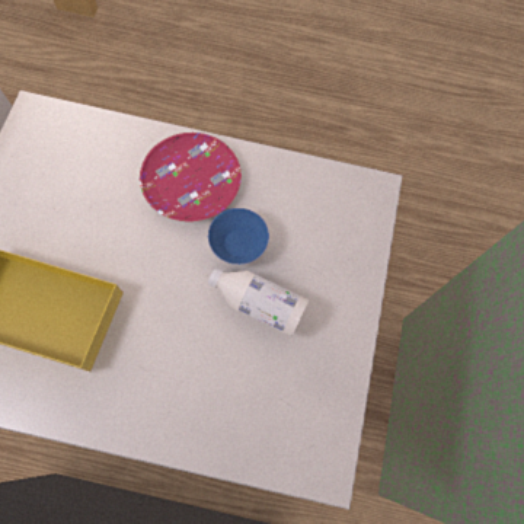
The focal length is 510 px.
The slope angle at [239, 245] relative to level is 0°.
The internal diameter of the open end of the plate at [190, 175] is 6.4 inches.
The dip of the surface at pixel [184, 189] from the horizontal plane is 0°.
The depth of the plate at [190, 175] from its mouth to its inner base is 0.5 inches.
